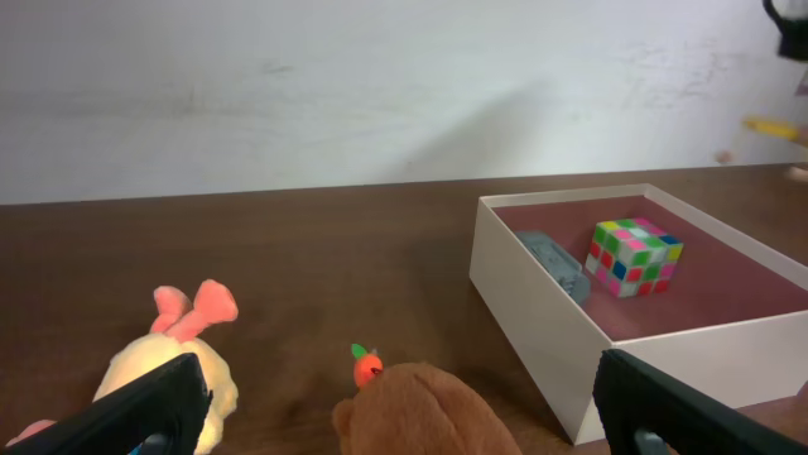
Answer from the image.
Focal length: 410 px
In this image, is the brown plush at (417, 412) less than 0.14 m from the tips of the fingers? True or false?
True
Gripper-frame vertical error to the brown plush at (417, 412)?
Down: 0.086 m
